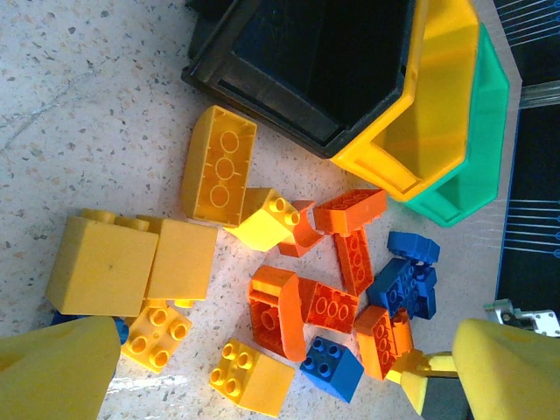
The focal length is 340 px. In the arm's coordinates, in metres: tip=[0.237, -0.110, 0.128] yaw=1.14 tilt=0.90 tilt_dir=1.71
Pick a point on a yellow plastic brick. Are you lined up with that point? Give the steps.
Yellow plastic brick: at (220, 148)
Where the gripper would land if lowered vertically: (146, 280)
Offset right in the picture ≈ 0.049 m
Offset up in the picture ≈ 0.066 m
Picture right, in the arm's axes = (cos(yaw), sin(yaw)) = (cos(1.14), sin(1.14)) = (0.418, 0.909)
Picture up, in the arm's axes = (-sin(yaw), cos(yaw)) = (-0.909, 0.418)
Move = offset right × picture right + offset up × picture up = 0.049 × (0.418, 0.909) + 0.066 × (-0.909, 0.418) = (-0.040, 0.072) m
New position = tip + move = (0.237, -0.110) + (-0.040, 0.072) = (0.197, -0.038) m
Distance to move = √((-0.040)² + 0.072²) = 0.082 m
Lined up (within 0.02 m)? 0.082 ≥ 0.02, so no
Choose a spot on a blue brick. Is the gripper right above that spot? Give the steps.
Blue brick: at (331, 367)
Where the gripper would land if lowered vertically: (146, 280)
Offset right in the picture ≈ 0.146 m
Offset up in the picture ≈ -0.093 m
Picture right, in the arm's axes = (cos(yaw), sin(yaw)) = (cos(1.14), sin(1.14)) = (0.418, 0.909)
Picture up, in the arm's axes = (-sin(yaw), cos(yaw)) = (-0.909, 0.418)
Move = offset right × picture right + offset up × picture up = 0.146 × (0.418, 0.909) + (-0.093) × (-0.909, 0.418) = (0.146, 0.094) m
New position = tip + move = (0.237, -0.110) + (0.146, 0.094) = (0.383, -0.016) m
Distance to move = √(0.146² + 0.094²) = 0.174 m
Lined up (within 0.02 m)? 0.174 ≥ 0.02, so no
